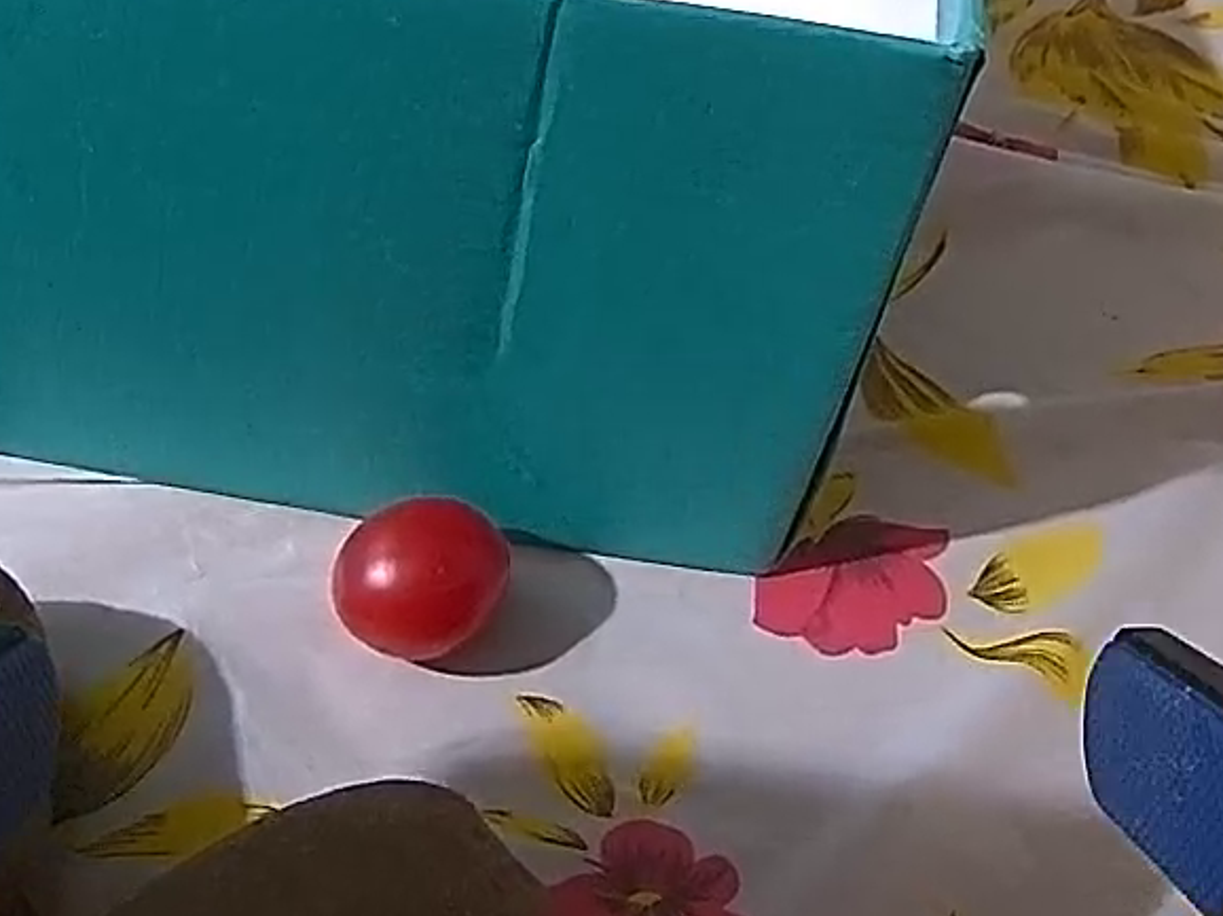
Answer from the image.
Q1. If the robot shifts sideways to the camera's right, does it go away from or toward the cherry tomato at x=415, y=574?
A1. away from

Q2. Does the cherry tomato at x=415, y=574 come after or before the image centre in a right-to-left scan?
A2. after

